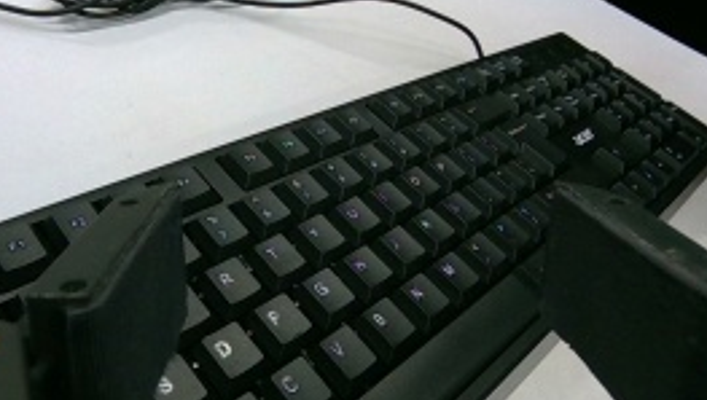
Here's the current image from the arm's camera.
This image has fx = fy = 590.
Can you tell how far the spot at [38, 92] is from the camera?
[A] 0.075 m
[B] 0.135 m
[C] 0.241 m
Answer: [C]
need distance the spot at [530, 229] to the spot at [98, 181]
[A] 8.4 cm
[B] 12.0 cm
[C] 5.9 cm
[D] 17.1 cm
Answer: [D]
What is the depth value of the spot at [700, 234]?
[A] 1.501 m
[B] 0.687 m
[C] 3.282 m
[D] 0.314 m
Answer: [D]
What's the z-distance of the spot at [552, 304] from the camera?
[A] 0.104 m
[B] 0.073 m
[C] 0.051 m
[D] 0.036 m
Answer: [A]
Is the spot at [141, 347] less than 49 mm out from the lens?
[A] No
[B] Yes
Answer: [A]
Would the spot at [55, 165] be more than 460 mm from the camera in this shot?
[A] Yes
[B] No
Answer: [B]
